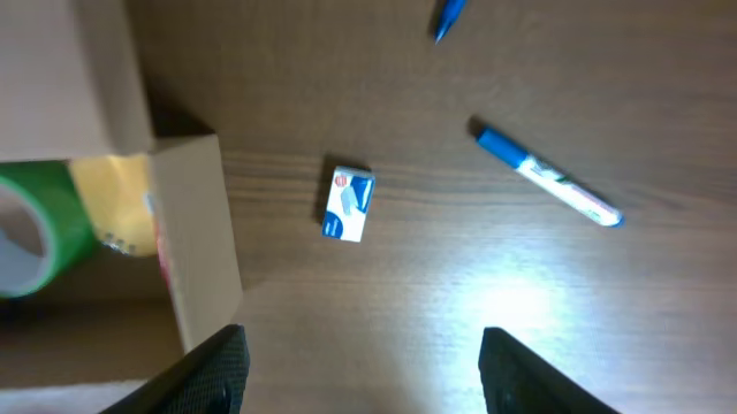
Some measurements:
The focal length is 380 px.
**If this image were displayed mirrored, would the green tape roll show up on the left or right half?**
right

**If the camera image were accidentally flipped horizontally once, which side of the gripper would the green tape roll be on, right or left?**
right

